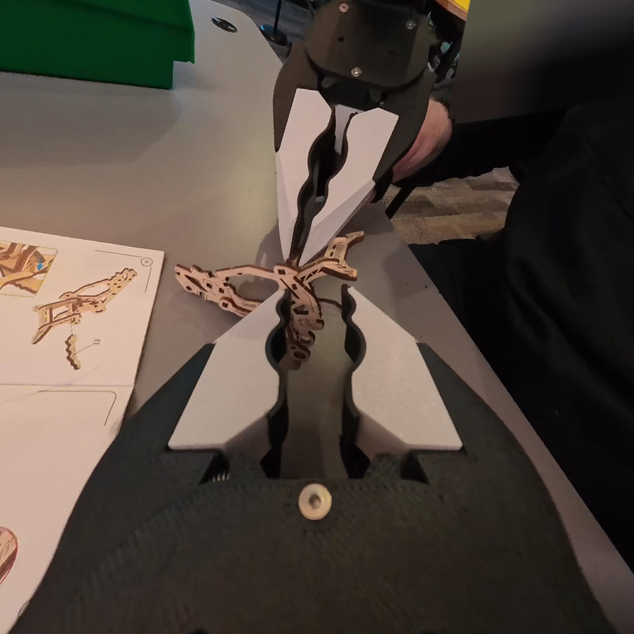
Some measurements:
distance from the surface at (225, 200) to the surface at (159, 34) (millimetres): 152
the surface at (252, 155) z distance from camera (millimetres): 264
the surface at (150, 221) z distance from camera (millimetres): 185
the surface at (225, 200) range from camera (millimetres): 221
